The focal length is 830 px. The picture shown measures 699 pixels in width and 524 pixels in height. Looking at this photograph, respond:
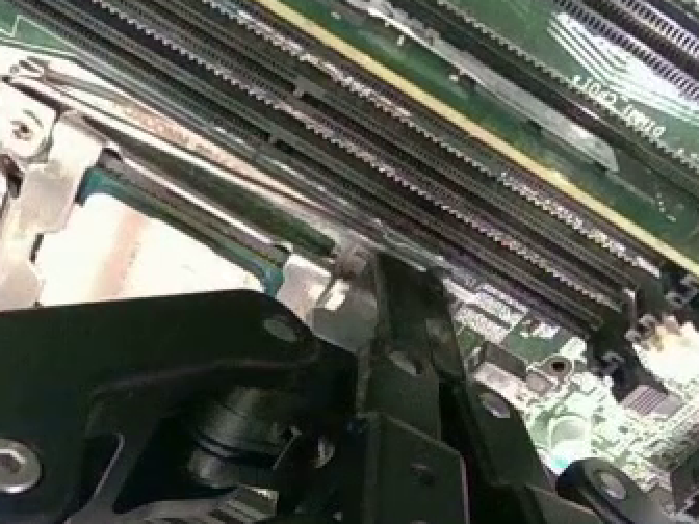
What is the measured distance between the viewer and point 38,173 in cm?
15.9

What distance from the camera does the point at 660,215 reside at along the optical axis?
0.453ft

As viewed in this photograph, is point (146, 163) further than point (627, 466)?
No

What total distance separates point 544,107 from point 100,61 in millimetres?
79

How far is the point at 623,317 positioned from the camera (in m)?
0.154

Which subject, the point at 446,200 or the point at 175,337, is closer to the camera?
the point at 175,337

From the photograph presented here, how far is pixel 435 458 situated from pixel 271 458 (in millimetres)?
26

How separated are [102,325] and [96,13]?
0.235 ft

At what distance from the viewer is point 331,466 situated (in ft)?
0.330

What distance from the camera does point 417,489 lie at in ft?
0.292

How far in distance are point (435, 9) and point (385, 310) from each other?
1.93 inches

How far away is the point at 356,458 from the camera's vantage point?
0.095 m

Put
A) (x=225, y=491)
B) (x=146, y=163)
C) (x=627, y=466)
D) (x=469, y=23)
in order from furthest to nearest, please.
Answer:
(x=627, y=466)
(x=146, y=163)
(x=469, y=23)
(x=225, y=491)

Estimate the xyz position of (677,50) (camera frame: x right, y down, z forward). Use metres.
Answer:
(0.048, -0.031, 0.126)

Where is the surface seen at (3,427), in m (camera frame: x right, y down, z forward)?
(-0.032, 0.015, 0.075)

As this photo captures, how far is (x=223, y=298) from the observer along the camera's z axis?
0.114 m

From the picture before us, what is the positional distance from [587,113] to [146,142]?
0.260ft

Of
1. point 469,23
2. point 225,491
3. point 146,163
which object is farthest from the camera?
point 146,163

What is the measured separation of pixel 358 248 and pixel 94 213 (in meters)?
0.052

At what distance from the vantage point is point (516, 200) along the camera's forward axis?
0.151 m

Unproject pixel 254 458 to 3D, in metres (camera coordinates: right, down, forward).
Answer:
(-0.013, 0.027, 0.111)

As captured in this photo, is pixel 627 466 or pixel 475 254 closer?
pixel 475 254

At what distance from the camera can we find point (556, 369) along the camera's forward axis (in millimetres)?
171
